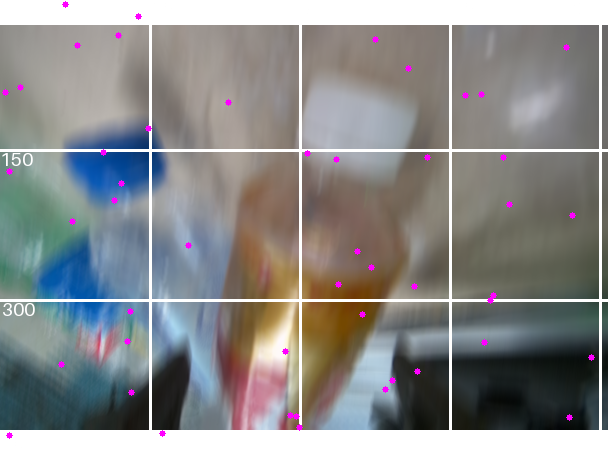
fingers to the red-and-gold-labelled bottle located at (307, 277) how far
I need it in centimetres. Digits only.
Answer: 5.3
